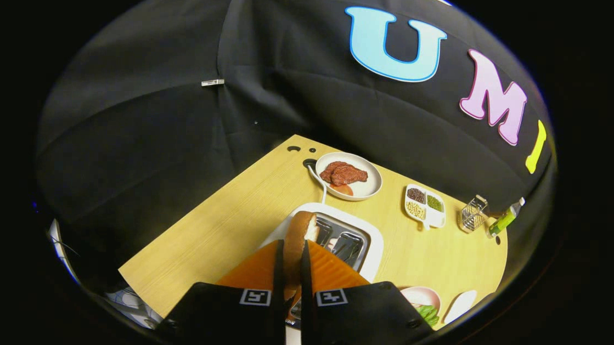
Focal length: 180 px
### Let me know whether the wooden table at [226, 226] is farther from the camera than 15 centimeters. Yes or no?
yes

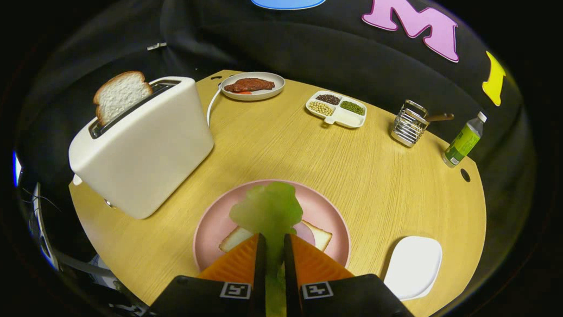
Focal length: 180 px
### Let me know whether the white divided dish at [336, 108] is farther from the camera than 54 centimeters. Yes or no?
no

